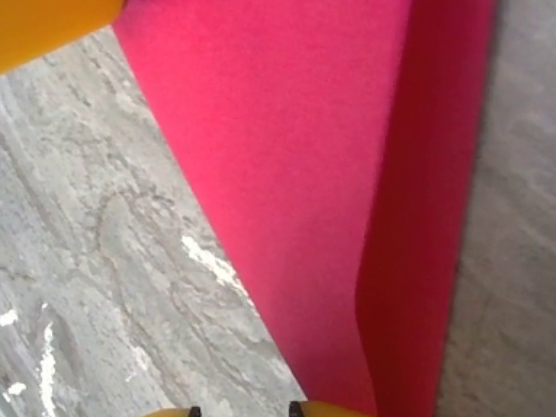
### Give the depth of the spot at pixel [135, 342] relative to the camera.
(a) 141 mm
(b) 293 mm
a

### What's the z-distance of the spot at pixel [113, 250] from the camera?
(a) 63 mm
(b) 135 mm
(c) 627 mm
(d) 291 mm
b

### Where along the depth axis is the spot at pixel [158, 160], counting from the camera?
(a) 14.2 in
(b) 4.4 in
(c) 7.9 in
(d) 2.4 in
b

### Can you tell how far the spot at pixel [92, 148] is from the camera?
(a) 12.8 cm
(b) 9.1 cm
a

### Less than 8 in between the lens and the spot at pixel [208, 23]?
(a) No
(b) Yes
b

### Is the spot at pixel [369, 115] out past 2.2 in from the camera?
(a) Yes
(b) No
a

